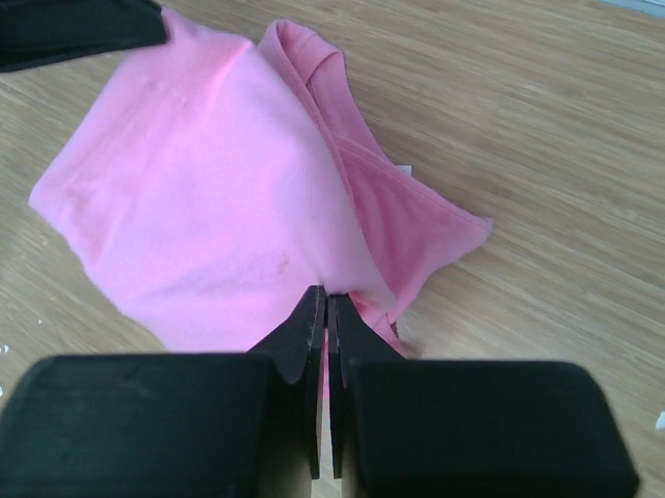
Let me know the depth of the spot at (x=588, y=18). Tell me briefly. It's roughly 9 inches from the lens.
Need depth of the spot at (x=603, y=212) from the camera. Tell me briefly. Looks like 9 inches.
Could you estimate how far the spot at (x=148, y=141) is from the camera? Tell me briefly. It's 8 inches away.
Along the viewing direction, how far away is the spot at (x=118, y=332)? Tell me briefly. Its depth is about 13 inches.
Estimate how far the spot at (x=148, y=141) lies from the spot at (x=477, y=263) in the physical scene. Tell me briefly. 8 inches or so.
